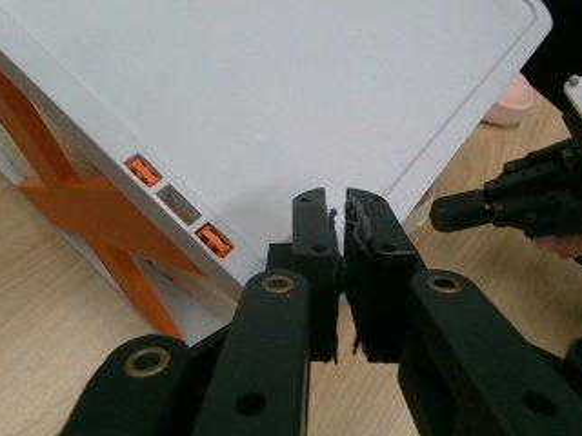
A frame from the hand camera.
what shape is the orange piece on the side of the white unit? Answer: It looks like a cross or X, with arms running out from a wide middle.
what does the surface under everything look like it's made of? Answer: Light wood or wood-effect laminate
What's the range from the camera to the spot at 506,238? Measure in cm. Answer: 37.4 centimeters
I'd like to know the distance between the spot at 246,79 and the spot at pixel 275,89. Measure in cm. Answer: 1.0 centimeters
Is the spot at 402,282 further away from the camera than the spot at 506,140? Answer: No
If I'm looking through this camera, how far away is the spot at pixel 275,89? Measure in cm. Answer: 13.2 centimeters
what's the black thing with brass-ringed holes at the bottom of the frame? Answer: It's the robot's own two-fingered gripper.
